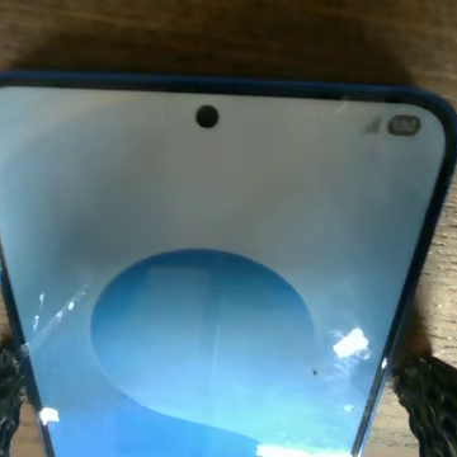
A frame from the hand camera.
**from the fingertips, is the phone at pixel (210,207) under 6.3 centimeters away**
yes

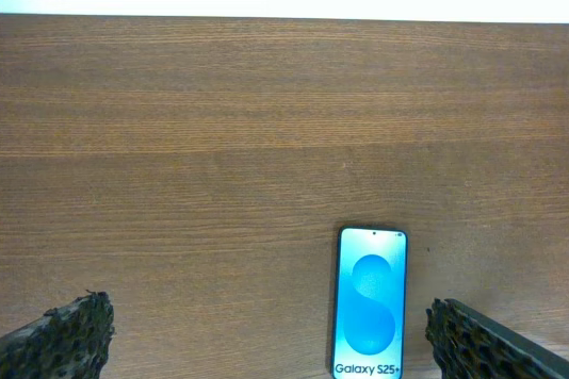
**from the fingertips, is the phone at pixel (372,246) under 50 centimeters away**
yes

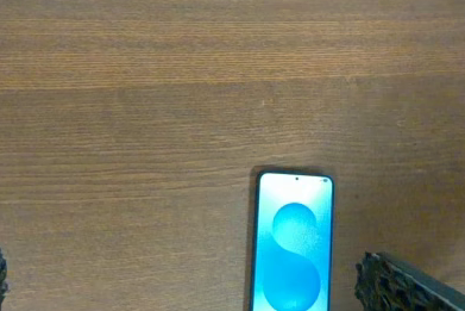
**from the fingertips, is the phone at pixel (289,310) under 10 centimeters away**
no

